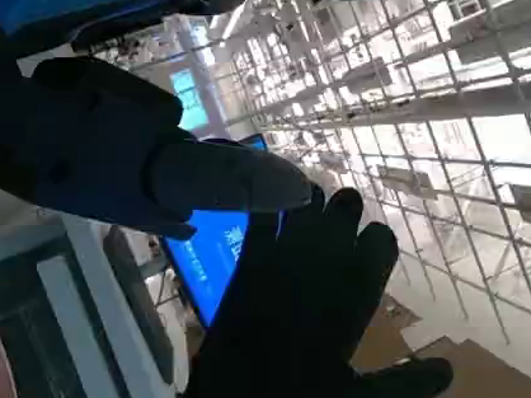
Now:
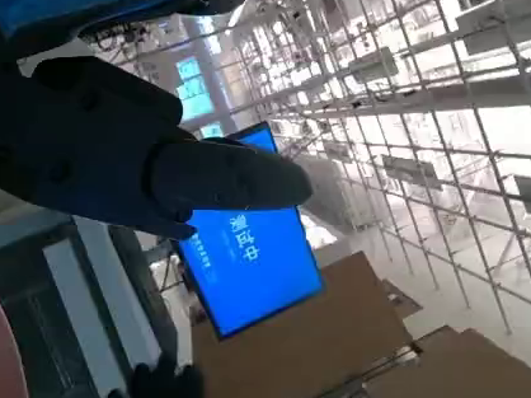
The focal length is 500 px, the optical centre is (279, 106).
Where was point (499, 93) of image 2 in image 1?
[493, 102]
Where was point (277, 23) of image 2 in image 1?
[271, 35]
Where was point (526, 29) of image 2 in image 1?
[518, 39]
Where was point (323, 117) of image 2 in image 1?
[318, 128]
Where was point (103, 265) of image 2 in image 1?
[97, 280]
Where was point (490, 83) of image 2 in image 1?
[484, 92]
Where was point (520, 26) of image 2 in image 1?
[512, 35]
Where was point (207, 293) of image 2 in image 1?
[203, 305]
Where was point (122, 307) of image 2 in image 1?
[117, 323]
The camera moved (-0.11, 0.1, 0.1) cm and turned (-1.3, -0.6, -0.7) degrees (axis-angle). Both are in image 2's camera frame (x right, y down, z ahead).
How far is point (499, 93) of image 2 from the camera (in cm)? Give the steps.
In image 1: (493, 102)
Lens distortion: small
Corrected for the turn = (493, 102) rotated by (1.3, 0.6, 0.7) degrees = (499, 93)
Shift in x = 499 - 499 = 0 px, too small to triangulate
Depth by eye ~ 340.8 cm
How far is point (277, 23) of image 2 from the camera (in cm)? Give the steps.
In image 1: (271, 35)
Lens distortion: small
Corrected for the turn = (271, 35) rotated by (1.3, 0.6, 0.7) degrees = (277, 23)
Shift in x = 277 - 277 = 0 px, too small to triangulate
Depth by eye ~ 571.9 cm
